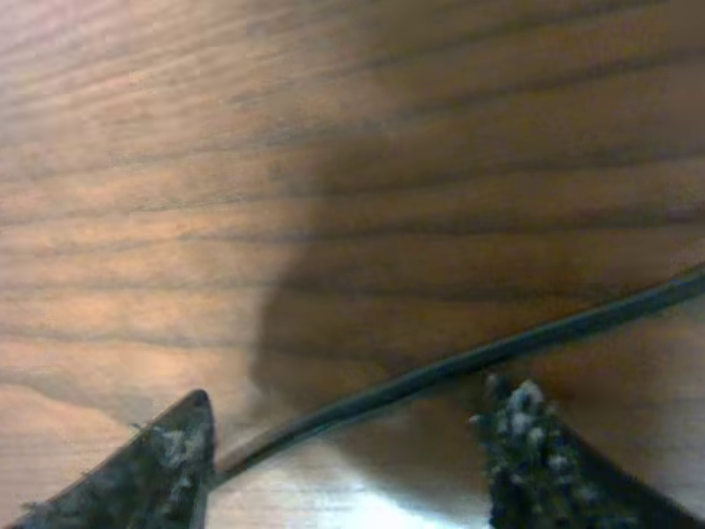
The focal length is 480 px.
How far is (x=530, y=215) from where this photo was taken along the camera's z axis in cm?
9.7

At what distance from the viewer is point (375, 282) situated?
0.351 ft

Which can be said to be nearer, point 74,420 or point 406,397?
point 406,397

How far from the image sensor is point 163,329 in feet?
0.407

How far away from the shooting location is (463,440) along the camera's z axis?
101 millimetres

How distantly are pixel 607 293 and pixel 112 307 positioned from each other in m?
0.121

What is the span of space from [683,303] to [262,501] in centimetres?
10.1

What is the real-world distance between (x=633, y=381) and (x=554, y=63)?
64 millimetres

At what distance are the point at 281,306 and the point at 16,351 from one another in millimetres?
90

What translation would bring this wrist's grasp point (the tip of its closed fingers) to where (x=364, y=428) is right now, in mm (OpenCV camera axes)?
(6, 3, 13)

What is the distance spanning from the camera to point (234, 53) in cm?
11.7

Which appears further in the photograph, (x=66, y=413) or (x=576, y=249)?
(x=66, y=413)

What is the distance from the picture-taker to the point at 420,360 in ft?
0.341

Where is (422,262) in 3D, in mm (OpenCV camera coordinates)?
(15, 0, 104)

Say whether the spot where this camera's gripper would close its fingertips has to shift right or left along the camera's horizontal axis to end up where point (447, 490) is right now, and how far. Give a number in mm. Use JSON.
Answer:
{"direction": "right", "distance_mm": 24}

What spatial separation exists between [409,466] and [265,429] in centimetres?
3.5

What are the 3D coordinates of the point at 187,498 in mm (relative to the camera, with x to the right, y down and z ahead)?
(-29, 41, 82)

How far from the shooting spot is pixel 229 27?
11.8 cm

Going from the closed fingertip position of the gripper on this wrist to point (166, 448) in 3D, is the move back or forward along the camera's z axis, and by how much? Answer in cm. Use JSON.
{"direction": "back", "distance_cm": 2.2}

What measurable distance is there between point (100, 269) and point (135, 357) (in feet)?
0.088

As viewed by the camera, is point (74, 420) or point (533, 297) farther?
point (74, 420)

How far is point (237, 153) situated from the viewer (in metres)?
0.117

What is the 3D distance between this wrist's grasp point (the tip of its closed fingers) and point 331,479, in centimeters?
2.2

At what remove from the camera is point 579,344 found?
0.311 feet

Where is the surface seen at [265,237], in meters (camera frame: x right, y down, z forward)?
(-0.021, -0.007, 0.115)
